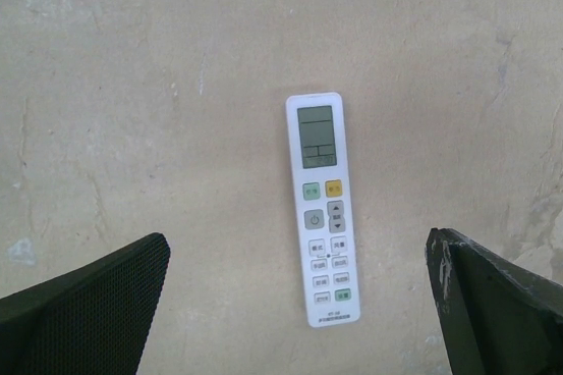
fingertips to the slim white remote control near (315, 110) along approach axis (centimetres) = 12
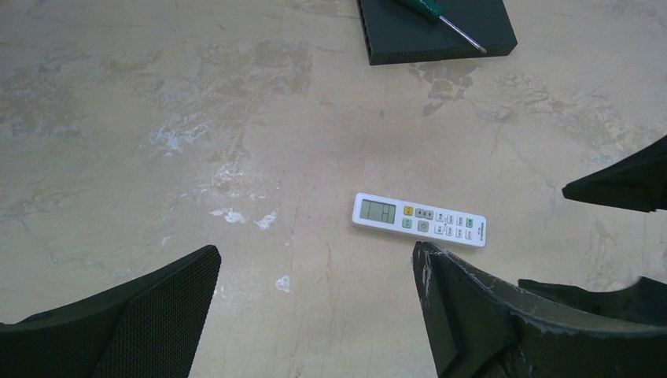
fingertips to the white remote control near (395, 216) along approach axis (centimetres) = 14
